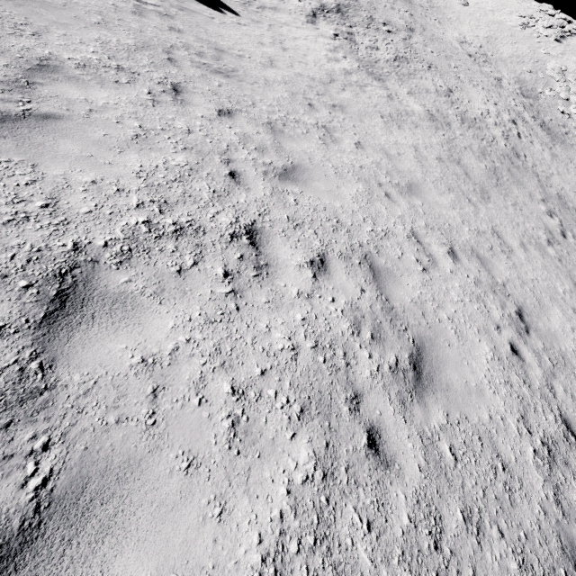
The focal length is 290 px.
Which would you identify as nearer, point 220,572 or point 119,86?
point 220,572

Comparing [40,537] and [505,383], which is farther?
[505,383]

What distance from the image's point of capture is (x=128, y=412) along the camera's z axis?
6.93ft

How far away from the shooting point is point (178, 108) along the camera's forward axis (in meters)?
5.30

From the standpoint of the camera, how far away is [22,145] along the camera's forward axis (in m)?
3.18

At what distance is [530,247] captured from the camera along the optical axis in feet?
29.5

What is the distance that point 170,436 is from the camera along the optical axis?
2.14 metres

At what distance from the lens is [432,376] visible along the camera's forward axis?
3910 mm

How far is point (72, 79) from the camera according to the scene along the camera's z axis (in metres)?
4.40

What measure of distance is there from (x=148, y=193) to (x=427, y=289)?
15.6ft

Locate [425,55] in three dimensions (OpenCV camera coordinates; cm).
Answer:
(914, -1550, 1919)

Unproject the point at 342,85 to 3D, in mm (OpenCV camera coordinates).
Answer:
(2151, -7980, 11375)

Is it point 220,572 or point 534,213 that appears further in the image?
point 534,213

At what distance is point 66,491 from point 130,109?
509 cm

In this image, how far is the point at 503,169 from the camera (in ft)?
42.4

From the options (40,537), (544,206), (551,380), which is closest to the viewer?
(40,537)

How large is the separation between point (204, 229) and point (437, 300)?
4193 millimetres

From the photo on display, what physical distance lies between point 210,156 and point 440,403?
4.99 m

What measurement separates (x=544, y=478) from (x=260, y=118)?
8.16 meters

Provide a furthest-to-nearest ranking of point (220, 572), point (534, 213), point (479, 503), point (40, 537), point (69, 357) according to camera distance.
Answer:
point (534, 213)
point (479, 503)
point (69, 357)
point (220, 572)
point (40, 537)

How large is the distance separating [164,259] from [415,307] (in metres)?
3.87

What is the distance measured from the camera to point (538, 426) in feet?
14.2

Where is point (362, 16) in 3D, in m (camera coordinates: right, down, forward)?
(4.73, -17.30, 18.36)
